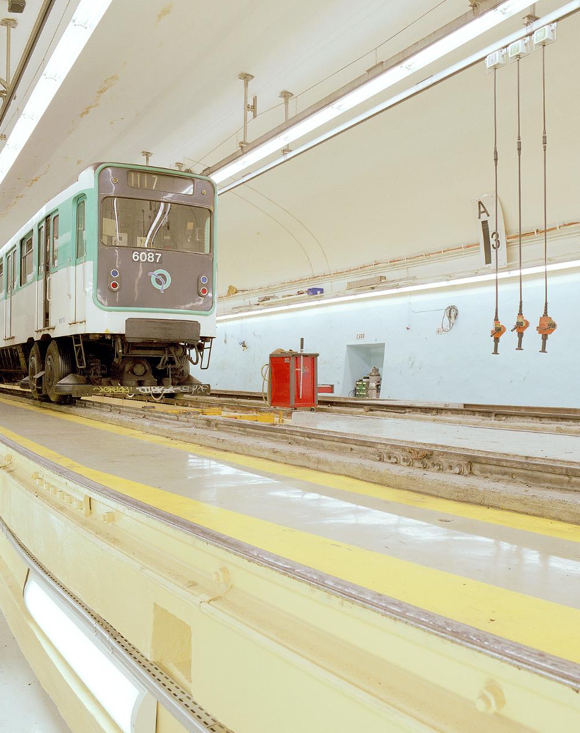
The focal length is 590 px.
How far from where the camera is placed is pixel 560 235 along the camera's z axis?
9.06 metres

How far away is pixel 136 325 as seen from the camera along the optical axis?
6881 mm

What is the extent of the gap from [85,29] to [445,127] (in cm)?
535

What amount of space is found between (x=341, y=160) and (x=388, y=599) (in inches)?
382

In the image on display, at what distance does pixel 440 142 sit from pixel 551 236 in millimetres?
2298

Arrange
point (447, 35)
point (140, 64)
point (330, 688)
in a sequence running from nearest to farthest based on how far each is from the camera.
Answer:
point (330, 688), point (447, 35), point (140, 64)

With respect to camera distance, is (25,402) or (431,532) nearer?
(431,532)

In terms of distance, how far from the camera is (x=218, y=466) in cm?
340

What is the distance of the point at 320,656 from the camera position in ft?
4.03

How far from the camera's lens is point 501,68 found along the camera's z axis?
7500 millimetres

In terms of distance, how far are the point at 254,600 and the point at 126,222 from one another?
622 centimetres

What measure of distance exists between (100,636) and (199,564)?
0.65 m

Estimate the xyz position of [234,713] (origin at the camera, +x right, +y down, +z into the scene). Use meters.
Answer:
(-0.13, 0.85, 1.46)

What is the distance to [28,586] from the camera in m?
3.01

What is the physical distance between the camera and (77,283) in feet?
22.9

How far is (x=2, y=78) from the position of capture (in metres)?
8.75

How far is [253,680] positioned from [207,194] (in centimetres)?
683

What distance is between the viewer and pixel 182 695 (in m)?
1.65

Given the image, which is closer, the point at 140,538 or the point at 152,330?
the point at 140,538

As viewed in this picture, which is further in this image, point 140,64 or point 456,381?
point 456,381

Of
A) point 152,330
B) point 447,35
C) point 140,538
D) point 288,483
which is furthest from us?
point 152,330

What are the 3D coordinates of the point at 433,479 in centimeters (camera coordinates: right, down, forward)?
(67, 52, 275)

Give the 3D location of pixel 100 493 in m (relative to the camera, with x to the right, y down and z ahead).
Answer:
(-0.74, 0.50, 2.34)
